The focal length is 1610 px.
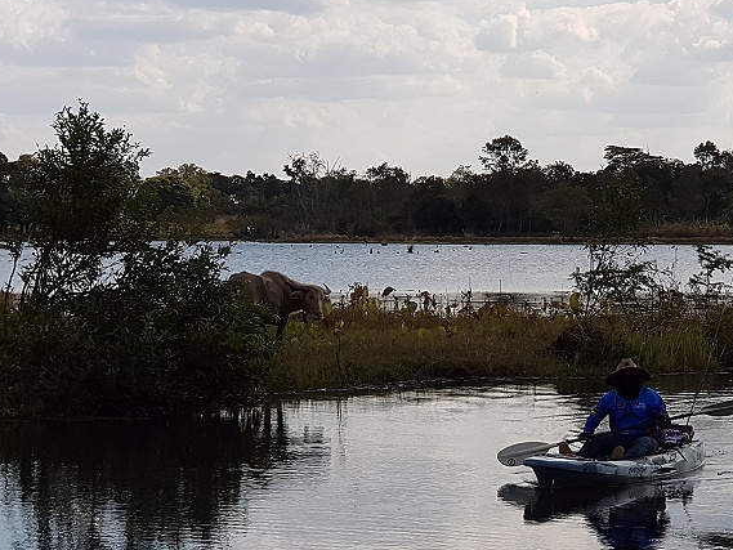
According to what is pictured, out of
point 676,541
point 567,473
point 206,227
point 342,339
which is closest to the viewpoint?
point 676,541

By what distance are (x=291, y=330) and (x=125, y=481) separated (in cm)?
1197

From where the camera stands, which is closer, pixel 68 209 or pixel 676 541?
pixel 676 541

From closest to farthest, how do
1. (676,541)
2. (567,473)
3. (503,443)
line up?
(676,541) → (567,473) → (503,443)

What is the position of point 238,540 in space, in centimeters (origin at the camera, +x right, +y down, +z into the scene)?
(-106, 222, 1347)

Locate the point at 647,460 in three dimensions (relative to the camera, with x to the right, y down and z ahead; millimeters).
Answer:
(2881, 1905, 16300)

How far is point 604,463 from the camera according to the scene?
16.0 meters

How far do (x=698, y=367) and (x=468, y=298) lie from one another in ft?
48.0

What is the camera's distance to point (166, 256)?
72.0ft

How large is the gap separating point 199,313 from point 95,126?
281cm

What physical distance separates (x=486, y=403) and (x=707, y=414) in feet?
12.1

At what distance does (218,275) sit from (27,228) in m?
2.56

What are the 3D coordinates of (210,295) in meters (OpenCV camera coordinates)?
(-2.09, 0.28, 21.90)

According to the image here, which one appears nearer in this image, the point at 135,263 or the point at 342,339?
the point at 135,263

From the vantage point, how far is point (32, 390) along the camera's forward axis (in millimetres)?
20909

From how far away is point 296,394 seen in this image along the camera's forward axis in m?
24.0

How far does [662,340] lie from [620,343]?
889mm

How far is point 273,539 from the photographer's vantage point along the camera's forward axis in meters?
13.5

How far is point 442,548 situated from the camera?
13.1 meters

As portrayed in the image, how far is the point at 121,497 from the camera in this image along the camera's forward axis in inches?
610

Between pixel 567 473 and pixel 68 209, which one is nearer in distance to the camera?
pixel 567 473

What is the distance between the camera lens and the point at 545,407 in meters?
22.7

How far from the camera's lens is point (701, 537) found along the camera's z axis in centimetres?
1356
